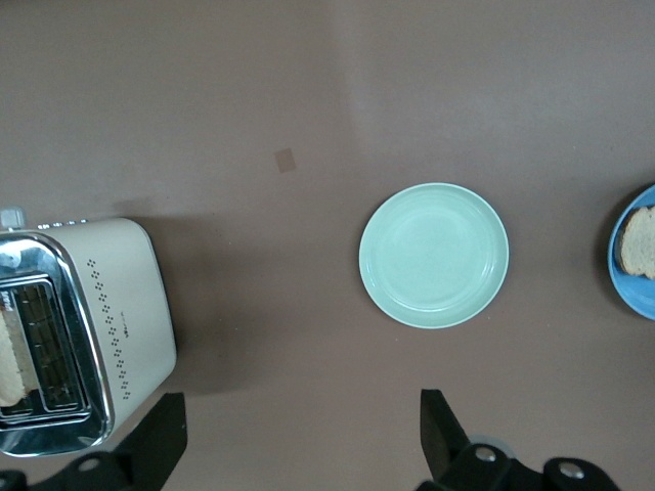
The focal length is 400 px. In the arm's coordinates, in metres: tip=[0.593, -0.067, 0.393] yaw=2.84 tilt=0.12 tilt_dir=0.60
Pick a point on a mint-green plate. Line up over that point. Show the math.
Mint-green plate: pixel (433, 248)
Where the gripper would land: (345, 241)
Offset right in the image ≈ 0.123 m
Offset up in the image ≈ -0.010 m
Image right, in the arm's axes = (cos(yaw), sin(yaw)) = (cos(2.84), sin(2.84)) = (-0.955, 0.297)
Image up, in the arm's axes = (-sin(yaw), cos(yaw)) = (-0.297, -0.955)
Move = offset right × image right + offset up × image up = 0.123 × (-0.955, 0.297) + (-0.010) × (-0.297, -0.955) = (-0.114, 0.046) m
New position = tip + move = (0.593, -0.067) + (-0.114, 0.046) = (0.479, -0.021) m
Length of the move = √((-0.114)² + 0.046²) = 0.123 m
Lined up before the move (within 0.02 m)? 0.123 ≥ 0.02, so no
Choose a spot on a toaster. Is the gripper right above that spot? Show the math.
Toaster: pixel (87, 343)
Where the gripper would land: (345, 241)
Offset right in the image ≈ -0.263 m
Offset up in the image ≈ -0.076 m
Image right, in the arm's axes = (cos(yaw), sin(yaw)) = (cos(2.84), sin(2.84)) = (-0.955, 0.297)
Image up, in the arm's axes = (-sin(yaw), cos(yaw)) = (-0.297, -0.955)
Move = offset right × image right + offset up × image up = -0.263 × (-0.955, 0.297) + (-0.076) × (-0.297, -0.955) = (0.274, -0.006) m
New position = tip + move = (0.593, -0.067) + (0.274, -0.006) = (0.867, -0.073) m
Length of the move = √(0.274² + (-0.006)²) = 0.274 m
Lined up (within 0.02 m)? 0.274 ≥ 0.02, so no
